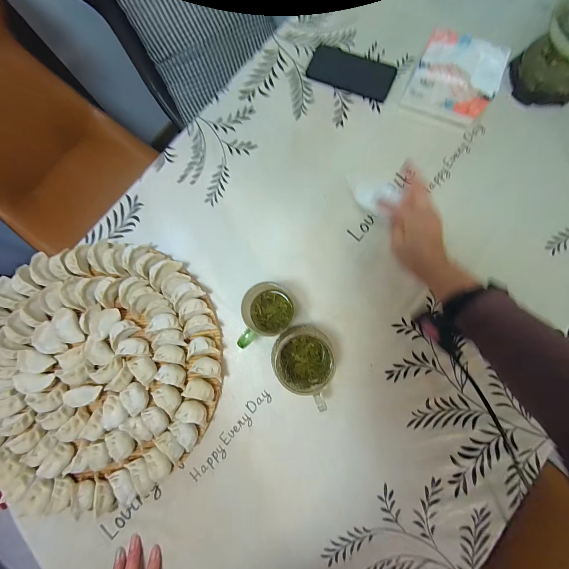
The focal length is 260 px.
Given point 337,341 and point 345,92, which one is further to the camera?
point 345,92

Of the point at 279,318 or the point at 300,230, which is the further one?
the point at 300,230

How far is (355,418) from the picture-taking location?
1.313 ft

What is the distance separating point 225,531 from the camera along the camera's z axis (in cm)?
38.8

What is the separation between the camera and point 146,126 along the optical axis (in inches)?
46.44

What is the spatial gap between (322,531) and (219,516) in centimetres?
15.7

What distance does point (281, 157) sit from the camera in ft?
1.541

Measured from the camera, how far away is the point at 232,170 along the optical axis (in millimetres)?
469

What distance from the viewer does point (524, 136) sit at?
495mm

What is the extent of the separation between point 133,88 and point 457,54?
1181mm

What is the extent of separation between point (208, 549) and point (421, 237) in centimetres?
54.9

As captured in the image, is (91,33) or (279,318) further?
(91,33)

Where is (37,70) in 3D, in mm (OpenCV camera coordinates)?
(-685, -594, 712)

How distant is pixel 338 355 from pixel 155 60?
905 millimetres

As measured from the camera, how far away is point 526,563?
41.1cm

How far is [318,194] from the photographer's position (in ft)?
1.498

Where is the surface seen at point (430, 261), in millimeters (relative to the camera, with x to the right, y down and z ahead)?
(188, -30, 330)

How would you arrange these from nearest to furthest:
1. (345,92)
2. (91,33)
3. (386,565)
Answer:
1. (386,565)
2. (345,92)
3. (91,33)

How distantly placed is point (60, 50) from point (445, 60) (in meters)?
1.163

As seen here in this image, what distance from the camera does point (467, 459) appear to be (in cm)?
39.0

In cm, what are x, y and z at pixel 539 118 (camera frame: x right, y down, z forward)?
(48.6, -31.6, 48.9)

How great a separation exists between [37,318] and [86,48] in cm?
103.4

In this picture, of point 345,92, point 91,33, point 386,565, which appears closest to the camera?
point 386,565
